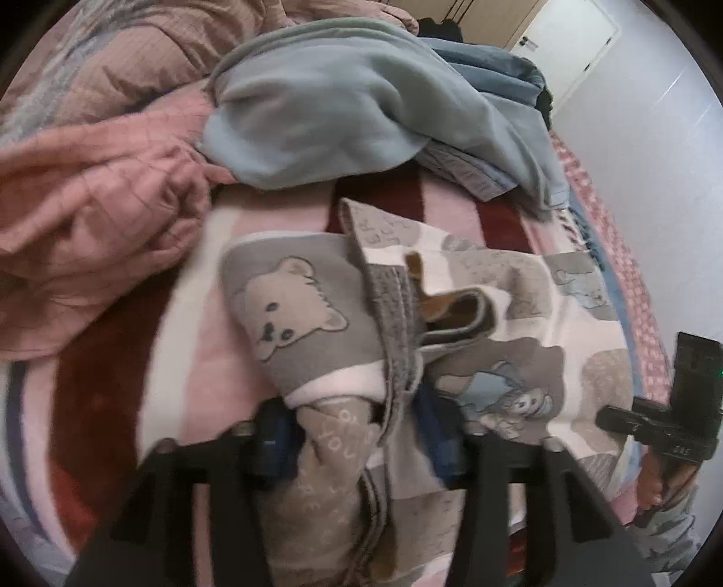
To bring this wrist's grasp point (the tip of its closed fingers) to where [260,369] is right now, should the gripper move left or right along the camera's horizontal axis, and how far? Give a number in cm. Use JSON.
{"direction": "left", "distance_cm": 4.8}

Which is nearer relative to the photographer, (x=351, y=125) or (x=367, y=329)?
(x=367, y=329)

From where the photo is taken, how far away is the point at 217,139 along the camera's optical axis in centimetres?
13.8

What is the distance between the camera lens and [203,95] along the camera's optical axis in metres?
0.177

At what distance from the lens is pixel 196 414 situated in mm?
106

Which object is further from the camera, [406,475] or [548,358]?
[548,358]

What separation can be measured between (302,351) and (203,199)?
0.090m

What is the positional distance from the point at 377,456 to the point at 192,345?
0.099m

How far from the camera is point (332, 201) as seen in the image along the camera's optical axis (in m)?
0.185

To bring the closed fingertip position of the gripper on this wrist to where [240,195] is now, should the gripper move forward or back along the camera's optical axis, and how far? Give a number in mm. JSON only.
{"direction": "forward", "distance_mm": 33}

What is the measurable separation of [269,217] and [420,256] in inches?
4.01

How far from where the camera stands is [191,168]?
100 mm

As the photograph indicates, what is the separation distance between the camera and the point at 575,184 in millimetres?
479

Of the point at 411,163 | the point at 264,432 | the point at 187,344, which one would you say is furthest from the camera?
the point at 411,163

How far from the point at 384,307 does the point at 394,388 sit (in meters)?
0.027

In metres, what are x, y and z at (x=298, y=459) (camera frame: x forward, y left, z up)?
(0.073, 0.019, -0.047)

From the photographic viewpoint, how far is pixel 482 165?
21.1cm

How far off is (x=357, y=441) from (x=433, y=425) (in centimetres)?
2.5

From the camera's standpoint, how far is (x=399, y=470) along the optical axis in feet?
0.291

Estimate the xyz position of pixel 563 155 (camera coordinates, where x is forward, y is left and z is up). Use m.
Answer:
(0.592, -0.634, 0.463)

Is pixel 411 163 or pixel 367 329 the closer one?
pixel 367 329

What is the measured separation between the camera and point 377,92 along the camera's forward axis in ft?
0.428

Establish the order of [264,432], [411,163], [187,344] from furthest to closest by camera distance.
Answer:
1. [411,163]
2. [187,344]
3. [264,432]

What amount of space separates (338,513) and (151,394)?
10.2cm

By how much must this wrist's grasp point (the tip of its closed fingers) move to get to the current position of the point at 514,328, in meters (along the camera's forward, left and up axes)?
(0.005, -0.086, 0.022)

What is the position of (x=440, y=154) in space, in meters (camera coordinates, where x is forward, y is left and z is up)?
(0.206, -0.069, 0.128)

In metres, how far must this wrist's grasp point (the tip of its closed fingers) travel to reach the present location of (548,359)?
0.112
